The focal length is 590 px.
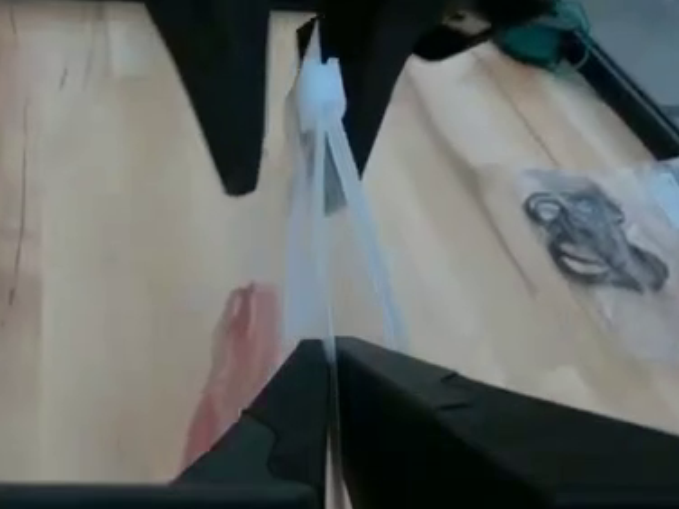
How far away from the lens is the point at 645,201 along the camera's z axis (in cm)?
43.5

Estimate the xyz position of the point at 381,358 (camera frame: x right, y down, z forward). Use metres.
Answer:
(0.006, 0.016, 0.090)

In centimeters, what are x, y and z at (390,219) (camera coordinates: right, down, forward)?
(3.0, -2.1, 36.0)

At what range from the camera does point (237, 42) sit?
0.142m

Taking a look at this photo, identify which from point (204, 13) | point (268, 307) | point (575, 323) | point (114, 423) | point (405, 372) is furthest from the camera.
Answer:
point (575, 323)

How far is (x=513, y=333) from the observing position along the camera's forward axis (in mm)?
328

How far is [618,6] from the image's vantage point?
8.726 ft

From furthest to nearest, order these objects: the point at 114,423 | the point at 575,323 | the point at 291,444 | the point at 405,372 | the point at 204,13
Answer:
the point at 575,323 > the point at 114,423 > the point at 204,13 > the point at 405,372 > the point at 291,444

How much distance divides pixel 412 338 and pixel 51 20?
1.094 ft

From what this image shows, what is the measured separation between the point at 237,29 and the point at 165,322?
166mm

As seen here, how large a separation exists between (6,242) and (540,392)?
0.278 metres

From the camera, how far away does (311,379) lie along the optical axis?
8.4 cm

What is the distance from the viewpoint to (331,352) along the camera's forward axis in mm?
99

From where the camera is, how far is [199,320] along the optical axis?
277 mm

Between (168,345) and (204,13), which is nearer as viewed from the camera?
(204,13)

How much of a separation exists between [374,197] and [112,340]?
18.3 centimetres

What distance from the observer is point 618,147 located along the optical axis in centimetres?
48.4

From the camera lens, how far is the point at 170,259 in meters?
0.295

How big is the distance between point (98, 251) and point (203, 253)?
0.053m

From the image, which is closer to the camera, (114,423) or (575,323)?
(114,423)

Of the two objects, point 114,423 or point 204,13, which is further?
point 114,423

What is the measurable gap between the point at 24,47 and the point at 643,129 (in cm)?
47.1

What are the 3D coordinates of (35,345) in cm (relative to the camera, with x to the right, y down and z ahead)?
(-13.5, 4.1, 24.4)
